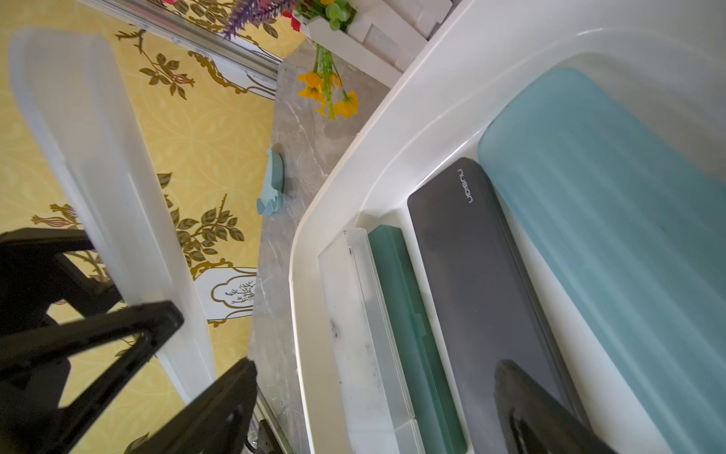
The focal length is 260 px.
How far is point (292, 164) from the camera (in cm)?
51.3
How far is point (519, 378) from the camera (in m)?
0.08
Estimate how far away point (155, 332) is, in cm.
13.4
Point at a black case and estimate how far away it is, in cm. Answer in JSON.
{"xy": [483, 283], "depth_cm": 18.0}
